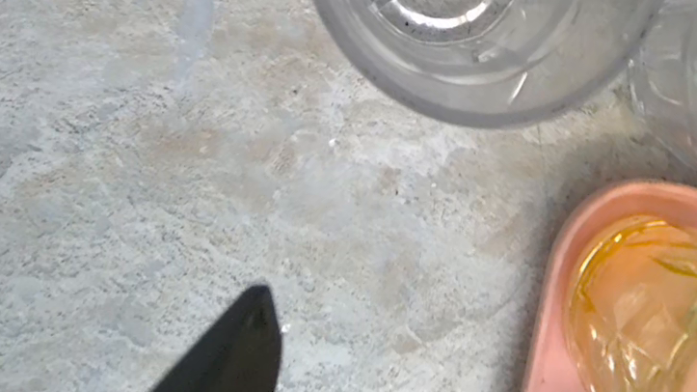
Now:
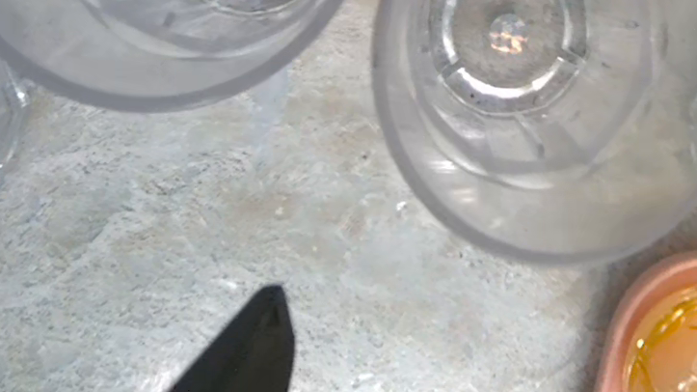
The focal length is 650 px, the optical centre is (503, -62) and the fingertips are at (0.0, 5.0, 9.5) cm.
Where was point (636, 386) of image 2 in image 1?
[578, 317]
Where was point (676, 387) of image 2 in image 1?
[617, 302]
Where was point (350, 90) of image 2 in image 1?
[280, 22]
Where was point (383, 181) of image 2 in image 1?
[314, 116]
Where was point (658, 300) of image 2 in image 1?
[598, 231]
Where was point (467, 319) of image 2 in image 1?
[403, 258]
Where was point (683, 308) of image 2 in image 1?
[622, 233]
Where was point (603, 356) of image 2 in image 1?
[543, 293]
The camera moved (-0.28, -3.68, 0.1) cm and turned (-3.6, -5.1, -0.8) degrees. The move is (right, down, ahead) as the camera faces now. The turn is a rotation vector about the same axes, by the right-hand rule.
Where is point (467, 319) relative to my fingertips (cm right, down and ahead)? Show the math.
Same point in image 1: (403, 258)
Lens distortion: small
With the camera's turn undone = (403, 258) rotated by (3.6, 5.1, 0.8) degrees = (460, 205)
Shift in y = 205 - 319 = -114 px
Pixels from centre = 205 - (-62) = 267 px
Depth = (focal length · move down - pixels from centre · move ahead) / shift = (650 · (-3.68) - 267 · 0.1) / (-114) = (-2392 - 26.7) / (-114) = -2418.7 / (-114) = 21.2 cm
Right of the camera ≈ -1.2 cm
Down from the camera ≈ 11.6 cm
Offset = (right, down, depth) - fingertips = (-1.2, 11.6, 21.2) - (0.0, 5.0, 9.5) = (-1.2, 6.6, 11.7) cm
Between the fingers? no
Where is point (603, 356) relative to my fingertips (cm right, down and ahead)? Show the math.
Same point in image 1: (543, 293)
Lens distortion: small
With the camera's turn undone = (543, 293) rotated by (3.6, 5.1, 0.8) degrees = (595, 245)
Shift in y = 245 - 356 = -111 px
Pixels from centre = 245 - (-62) = 307 px
Depth = (focal length · move down - pixels from centre · move ahead) / shift = (650 · (-3.68) - 307 · 0.1) / (-111) = (-2392 - 30.7) / (-111) = -2422.7 / (-111) = 21.8 cm
Right of the camera ≈ 3.4 cm
Down from the camera ≈ 13.1 cm
Offset = (right, down, depth) - fingertips = (3.4, 13.1, 21.8) - (0.0, 5.0, 9.5) = (3.4, 8.1, 12.3) cm
Between the fingers? no
